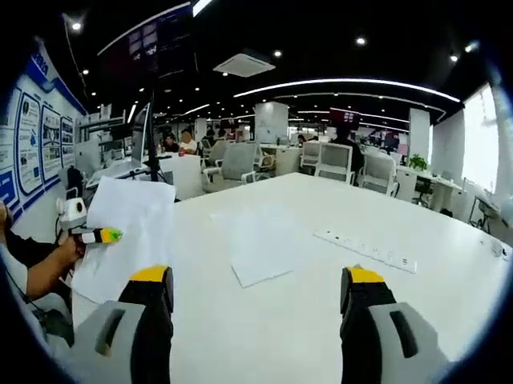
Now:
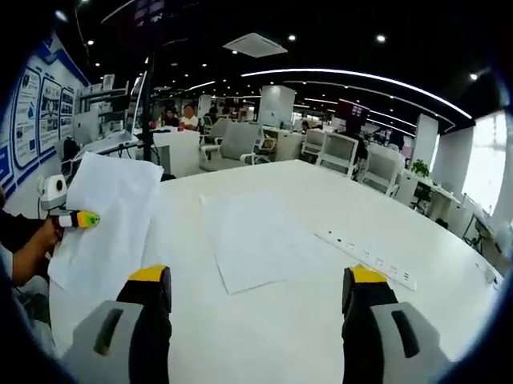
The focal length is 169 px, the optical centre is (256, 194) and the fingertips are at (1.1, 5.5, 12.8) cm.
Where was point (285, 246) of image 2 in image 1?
[289, 246]
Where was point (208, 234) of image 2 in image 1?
[221, 244]
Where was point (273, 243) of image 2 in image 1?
[279, 245]
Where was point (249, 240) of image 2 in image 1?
[258, 244]
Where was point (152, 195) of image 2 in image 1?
[168, 211]
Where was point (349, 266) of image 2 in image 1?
[346, 266]
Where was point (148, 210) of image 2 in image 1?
[166, 225]
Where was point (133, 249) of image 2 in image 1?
[155, 259]
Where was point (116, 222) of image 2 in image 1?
[137, 237]
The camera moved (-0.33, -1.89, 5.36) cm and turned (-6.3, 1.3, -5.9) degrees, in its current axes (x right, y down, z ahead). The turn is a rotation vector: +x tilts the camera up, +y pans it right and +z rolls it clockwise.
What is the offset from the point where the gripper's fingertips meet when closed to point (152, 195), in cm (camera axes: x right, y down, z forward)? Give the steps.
Same point in image 1: (168, 211)
Lens distortion: too large to triangulate
Depth: about 27.5 cm
Right of the camera: about -19.6 cm
Down from the camera: about 0.3 cm
Offset = (right, down, depth) - fingertips = (-19.6, 0.3, 27.5) - (1.1, 5.5, 12.8) = (-20.7, -5.2, 14.7) cm
Between the fingers? no
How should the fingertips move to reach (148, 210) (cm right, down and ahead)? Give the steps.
Same point in image 1: (166, 225)
Lens distortion: too large to triangulate
Depth: about 25.9 cm
Right of the camera: about -19.5 cm
Down from the camera: about 3.0 cm
Offset = (right, down, depth) - fingertips = (-19.5, 3.0, 25.9) - (1.1, 5.5, 12.8) = (-20.6, -2.5, 13.1) cm
Between the fingers? no
